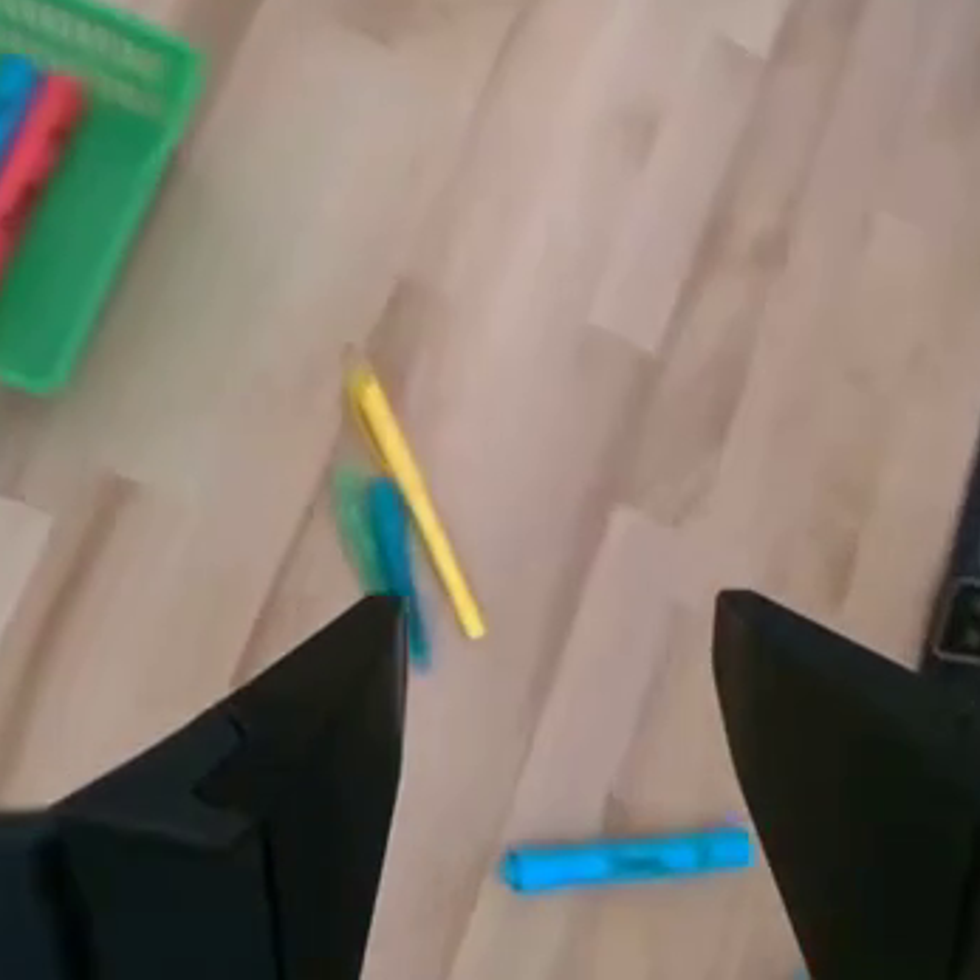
Question: If you average the pixel positions of the red marker seen at column 35, row 156 and the yellow marker seen at column 374, row 413, is the result to the right or left of the red marker seen at column 35, row 156?
Answer: right

Question: From the camera's view, which side of the yellow marker seen at column 374, row 413 should I push, left or right, to slide it away from the red marker seen at column 35, row 156?
Answer: left

